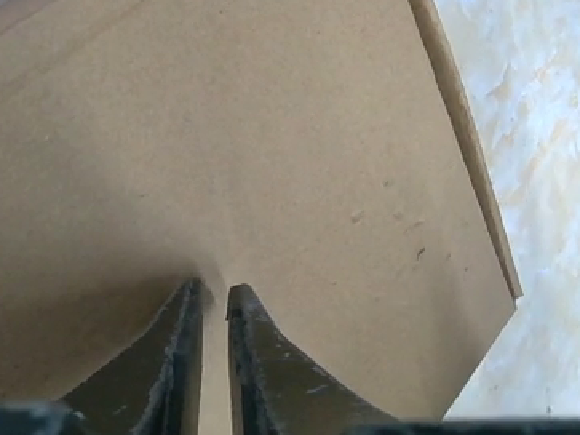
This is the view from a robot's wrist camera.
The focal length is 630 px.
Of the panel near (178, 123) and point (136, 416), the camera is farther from the panel near (178, 123).
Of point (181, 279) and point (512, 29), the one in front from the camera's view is point (181, 279).
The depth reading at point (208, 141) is fifteen centimetres.
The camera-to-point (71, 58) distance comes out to twelve centimetres.
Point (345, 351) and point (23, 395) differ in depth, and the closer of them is point (23, 395).
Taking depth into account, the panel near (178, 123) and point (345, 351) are eight centimetres apart.
